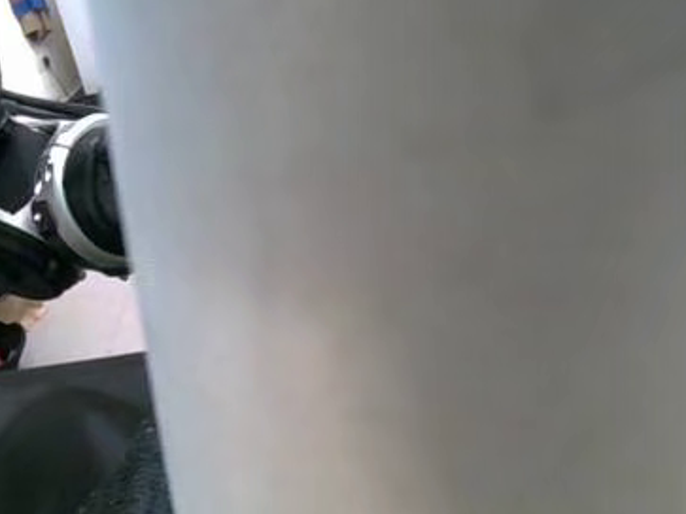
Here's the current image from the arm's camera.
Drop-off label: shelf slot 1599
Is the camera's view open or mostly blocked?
Mostly blocked

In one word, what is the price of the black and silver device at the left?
Unknown

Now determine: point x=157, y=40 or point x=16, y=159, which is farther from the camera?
Point x=16, y=159 sits farther back.

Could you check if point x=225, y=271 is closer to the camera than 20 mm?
No.

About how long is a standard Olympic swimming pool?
An Olympic swimming pool is 50 metres long.

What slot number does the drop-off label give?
Slot 1599

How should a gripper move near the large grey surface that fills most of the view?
Move slowly and back away a little first, so it doesn't bump into the surface.

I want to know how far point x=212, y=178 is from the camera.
The camera is 47 mm from point x=212, y=178.

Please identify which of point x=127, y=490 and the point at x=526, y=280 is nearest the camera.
It looks like the point at x=526, y=280 is nearer.

